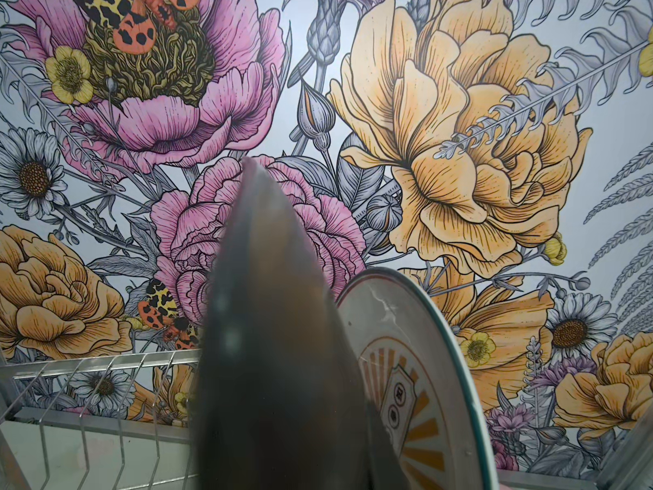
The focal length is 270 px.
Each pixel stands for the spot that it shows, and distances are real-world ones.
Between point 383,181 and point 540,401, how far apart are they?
466 mm

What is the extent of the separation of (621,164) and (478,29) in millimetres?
245

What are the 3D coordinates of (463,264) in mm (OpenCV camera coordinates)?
(206, 29, 396)

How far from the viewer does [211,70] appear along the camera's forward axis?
1.171 feet

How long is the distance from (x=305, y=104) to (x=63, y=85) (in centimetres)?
30.6

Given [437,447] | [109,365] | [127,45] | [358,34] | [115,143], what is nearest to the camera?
[437,447]

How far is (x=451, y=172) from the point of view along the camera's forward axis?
0.361 meters

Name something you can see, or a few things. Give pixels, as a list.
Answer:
- orange-print white plate (420, 381)

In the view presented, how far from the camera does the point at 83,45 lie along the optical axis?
36.2cm

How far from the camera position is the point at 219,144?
382 millimetres

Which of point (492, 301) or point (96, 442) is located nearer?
point (492, 301)

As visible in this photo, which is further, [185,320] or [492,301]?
[185,320]

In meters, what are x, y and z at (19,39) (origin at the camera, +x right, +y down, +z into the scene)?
(-0.366, -0.231, 0.366)

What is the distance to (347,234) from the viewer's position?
0.401m

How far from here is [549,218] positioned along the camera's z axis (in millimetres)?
364

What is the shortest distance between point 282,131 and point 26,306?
527mm

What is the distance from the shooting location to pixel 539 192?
1.167 feet

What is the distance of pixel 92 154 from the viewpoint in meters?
0.402
